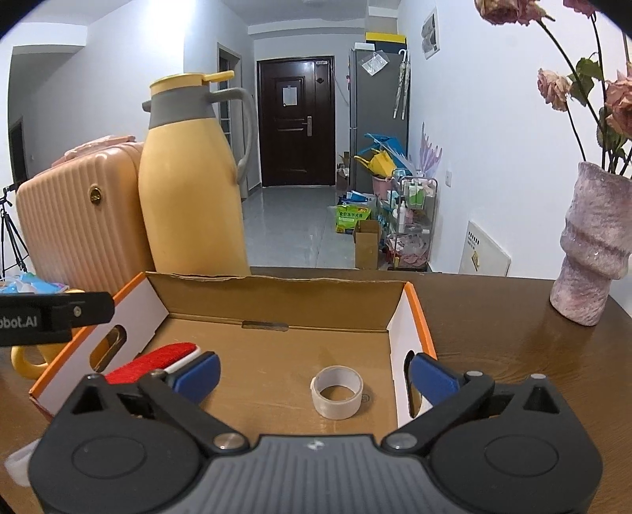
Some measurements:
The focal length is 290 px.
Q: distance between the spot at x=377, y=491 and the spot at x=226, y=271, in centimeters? 36.0 cm
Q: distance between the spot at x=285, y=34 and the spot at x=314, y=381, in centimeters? 471.0 cm
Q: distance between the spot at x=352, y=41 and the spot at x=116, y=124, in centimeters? 329.4 cm
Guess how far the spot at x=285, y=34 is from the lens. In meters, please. 3.095 m
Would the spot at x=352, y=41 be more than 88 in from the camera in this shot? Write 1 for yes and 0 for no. 1
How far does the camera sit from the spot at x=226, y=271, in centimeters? 37.4 cm
